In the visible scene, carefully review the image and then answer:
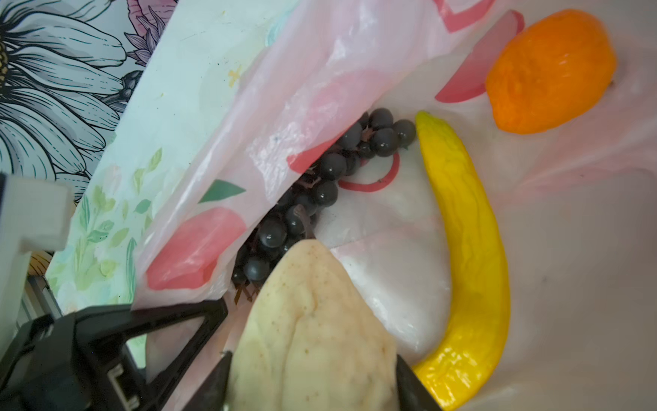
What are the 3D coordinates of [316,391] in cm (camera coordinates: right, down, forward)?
(-0.3, 4.7, 6.5)

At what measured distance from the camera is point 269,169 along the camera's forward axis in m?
0.119

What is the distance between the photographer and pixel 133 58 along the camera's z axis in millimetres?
371

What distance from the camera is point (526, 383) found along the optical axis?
0.150 meters

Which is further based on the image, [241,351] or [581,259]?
[581,259]

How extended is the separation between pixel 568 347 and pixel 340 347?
0.156 meters

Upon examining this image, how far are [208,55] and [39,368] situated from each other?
11.86 inches

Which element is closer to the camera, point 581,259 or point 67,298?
point 581,259

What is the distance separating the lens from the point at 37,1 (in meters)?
0.278

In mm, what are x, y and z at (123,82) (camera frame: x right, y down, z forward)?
(-310, -172, 373)

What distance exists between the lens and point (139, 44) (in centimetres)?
37.0

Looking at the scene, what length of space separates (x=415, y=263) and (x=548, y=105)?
11.0 cm

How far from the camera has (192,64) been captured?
30.0cm

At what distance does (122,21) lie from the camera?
34.4cm

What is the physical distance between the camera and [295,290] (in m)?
0.083

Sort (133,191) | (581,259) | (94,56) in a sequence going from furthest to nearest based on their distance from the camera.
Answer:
(94,56), (133,191), (581,259)

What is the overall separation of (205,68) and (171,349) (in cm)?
27.4

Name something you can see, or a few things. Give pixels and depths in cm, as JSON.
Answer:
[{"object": "banana", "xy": [469, 240], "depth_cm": 15.1}, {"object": "black grapes", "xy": [329, 174], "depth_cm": 17.3}, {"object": "orange", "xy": [547, 72], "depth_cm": 14.4}, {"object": "cream knobbly fruit", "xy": [308, 318], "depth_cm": 7.7}]
